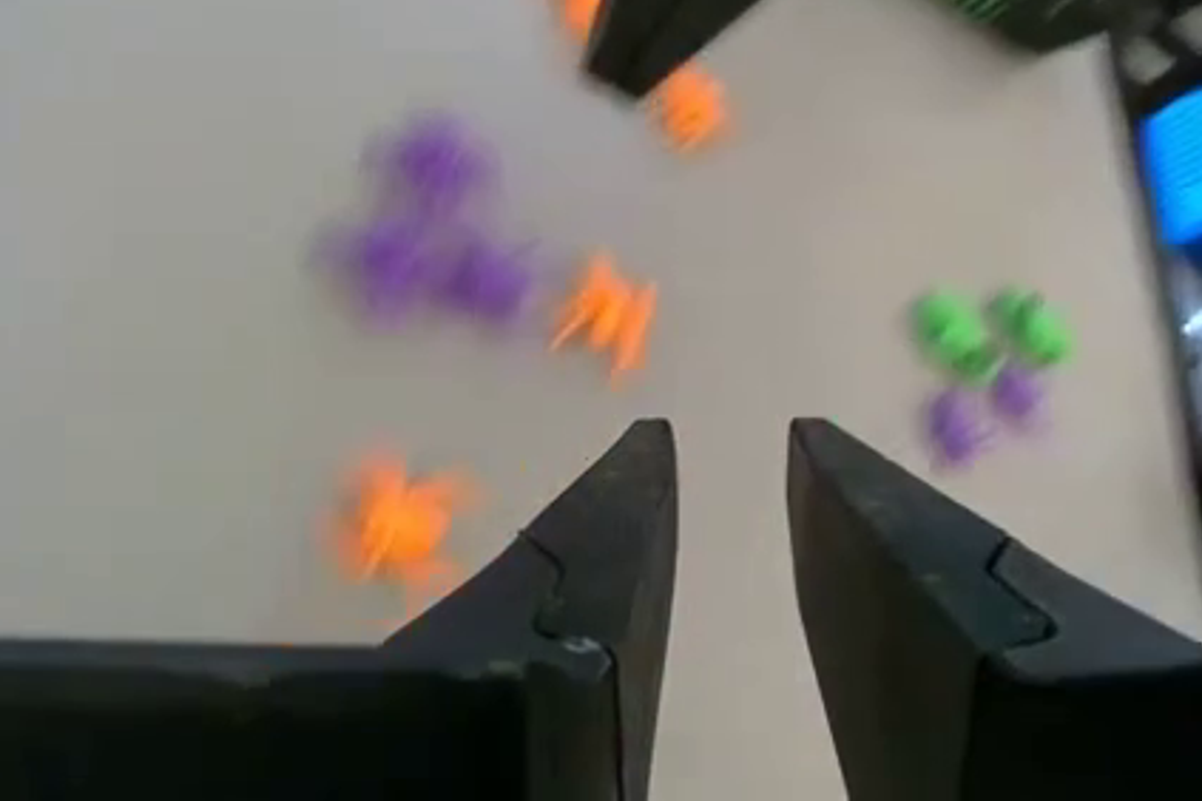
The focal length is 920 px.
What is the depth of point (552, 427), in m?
0.23
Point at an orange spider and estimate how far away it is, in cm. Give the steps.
Location: (606, 308)
Endpoints: (572, 298), (645, 334)
Size in pixels = √((645 − 572)² + (334 − 298)²) = 81 px
Physical size ≈ 2.2 cm
Distance = focal length × physical size / size in pixels = 920 × 2.2 / 81 = 25.0 cm
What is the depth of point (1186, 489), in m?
0.37
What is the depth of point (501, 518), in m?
0.21
